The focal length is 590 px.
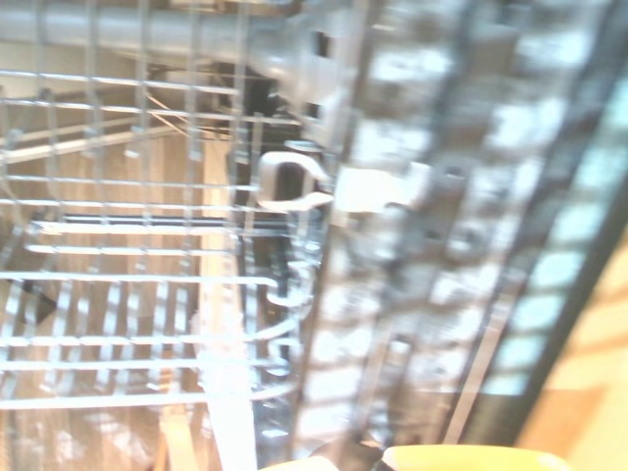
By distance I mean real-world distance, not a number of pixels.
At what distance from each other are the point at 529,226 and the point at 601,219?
1.29 inches

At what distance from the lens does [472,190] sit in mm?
256

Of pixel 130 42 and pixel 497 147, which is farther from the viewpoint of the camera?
pixel 130 42

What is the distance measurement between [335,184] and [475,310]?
107 millimetres

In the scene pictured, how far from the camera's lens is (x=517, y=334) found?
306mm

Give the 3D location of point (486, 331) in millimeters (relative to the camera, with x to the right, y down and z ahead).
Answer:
(84, 48, 303)

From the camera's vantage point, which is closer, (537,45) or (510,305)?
(537,45)

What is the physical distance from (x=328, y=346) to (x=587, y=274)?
131mm

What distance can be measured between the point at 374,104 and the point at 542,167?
0.273 ft

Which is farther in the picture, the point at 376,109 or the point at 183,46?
the point at 183,46

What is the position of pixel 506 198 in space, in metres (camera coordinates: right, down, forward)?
(0.082, -0.018, 0.262)

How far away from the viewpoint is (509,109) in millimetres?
238

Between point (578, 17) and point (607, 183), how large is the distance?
0.08m

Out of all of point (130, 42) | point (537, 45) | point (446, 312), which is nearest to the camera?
point (537, 45)

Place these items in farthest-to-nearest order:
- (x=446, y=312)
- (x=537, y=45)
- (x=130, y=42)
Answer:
(x=130, y=42) → (x=446, y=312) → (x=537, y=45)

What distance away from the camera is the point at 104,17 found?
1.275 feet

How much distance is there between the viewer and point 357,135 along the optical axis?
231 millimetres

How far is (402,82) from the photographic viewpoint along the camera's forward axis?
0.730 ft

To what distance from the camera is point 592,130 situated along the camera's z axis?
24.8cm

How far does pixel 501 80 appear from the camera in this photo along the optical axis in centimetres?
22.9

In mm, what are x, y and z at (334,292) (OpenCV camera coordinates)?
(5, 25, 272)

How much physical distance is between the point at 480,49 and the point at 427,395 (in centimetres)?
18.7

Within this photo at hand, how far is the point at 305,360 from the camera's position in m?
0.29
